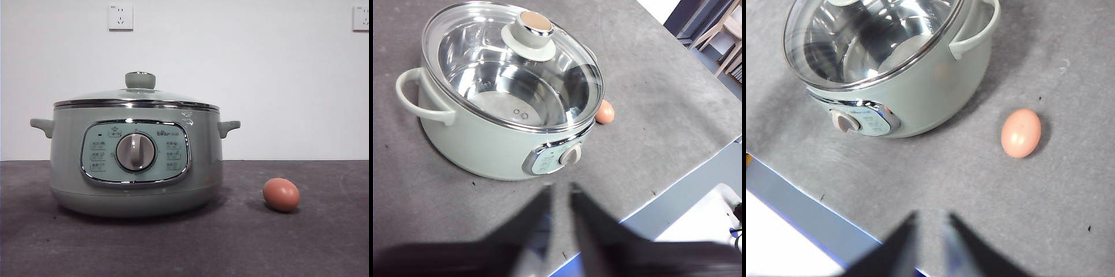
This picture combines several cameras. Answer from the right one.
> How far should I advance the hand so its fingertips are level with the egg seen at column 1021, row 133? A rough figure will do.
9 inches
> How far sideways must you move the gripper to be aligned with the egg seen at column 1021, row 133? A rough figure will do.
right 4 inches
